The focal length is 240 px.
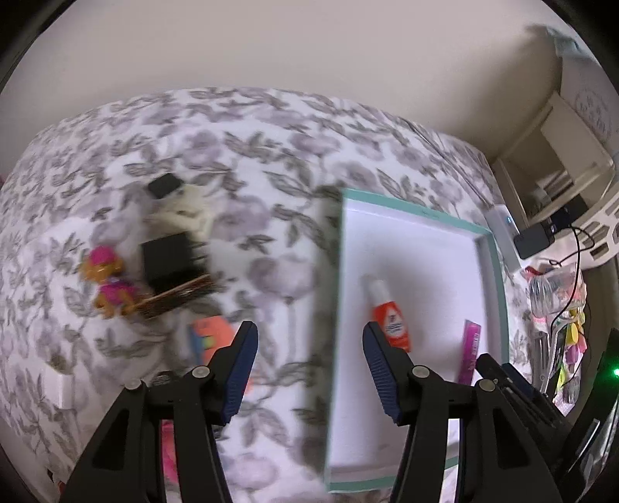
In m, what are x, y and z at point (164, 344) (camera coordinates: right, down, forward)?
(-0.133, 0.072, 0.182)

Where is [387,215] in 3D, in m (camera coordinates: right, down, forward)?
(0.093, -0.059, 0.266)

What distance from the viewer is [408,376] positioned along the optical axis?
0.07 meters

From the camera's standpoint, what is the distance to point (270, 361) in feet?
0.64

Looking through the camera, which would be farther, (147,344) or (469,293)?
(469,293)

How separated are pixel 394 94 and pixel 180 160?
1.280 ft

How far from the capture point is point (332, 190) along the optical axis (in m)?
0.27

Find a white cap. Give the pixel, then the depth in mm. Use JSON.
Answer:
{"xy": [378, 291], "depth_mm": 217}

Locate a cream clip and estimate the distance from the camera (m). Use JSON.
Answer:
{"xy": [186, 211], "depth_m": 0.206}

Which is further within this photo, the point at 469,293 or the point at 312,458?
the point at 469,293

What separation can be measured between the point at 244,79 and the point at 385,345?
46.3cm

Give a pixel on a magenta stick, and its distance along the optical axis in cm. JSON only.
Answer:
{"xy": [470, 350], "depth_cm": 21.4}

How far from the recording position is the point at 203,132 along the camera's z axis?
0.27 metres

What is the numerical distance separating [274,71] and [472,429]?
491 mm

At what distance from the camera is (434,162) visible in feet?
1.10

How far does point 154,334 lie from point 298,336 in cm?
13.8

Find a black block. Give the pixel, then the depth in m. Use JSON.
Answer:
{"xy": [168, 261], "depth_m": 0.183}

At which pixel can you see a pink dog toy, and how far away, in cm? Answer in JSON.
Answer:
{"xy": [108, 283], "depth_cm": 16.7}

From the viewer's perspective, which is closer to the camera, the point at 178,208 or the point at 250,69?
the point at 178,208

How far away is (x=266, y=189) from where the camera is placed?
25.7 cm

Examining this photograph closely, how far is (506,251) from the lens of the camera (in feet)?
0.94

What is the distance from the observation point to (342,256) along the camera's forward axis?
20.7 cm
